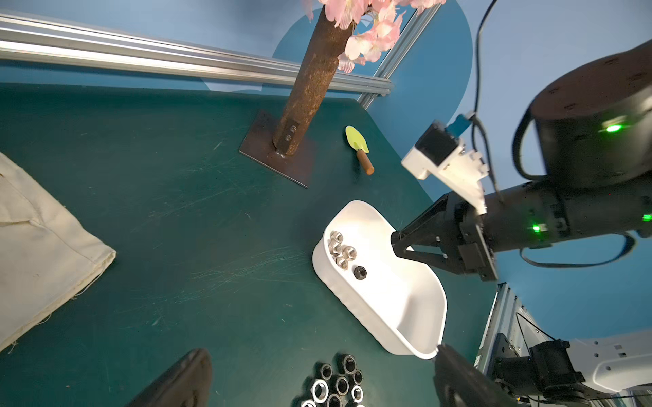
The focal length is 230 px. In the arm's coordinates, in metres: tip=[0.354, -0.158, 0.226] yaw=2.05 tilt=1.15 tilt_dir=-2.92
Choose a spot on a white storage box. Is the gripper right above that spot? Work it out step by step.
White storage box: at (397, 301)
Where the gripper would land: (226, 373)
Gap right in the picture: about 0.277 m
Gap up in the picture: about 0.111 m
Picture right, in the arm's axes = (cos(yaw), sin(yaw)) = (cos(2.05), sin(2.05)) = (-0.461, 0.887)
Picture up, in the arm's axes = (-sin(yaw), cos(yaw)) = (-0.887, -0.461)
Move = gap right * picture right + gap up * picture up = 0.277 * (-0.461, 0.887) + 0.111 * (-0.887, -0.461) = (-0.226, 0.195) m
New position = tip + move = (0.354, -0.158) + (-0.226, 0.195) = (0.128, 0.037) m
Distance to move = sqrt((-0.226)^2 + 0.195^2) = 0.298 m
Lined up (within 0.02 m)? 0.298 >= 0.02, so no
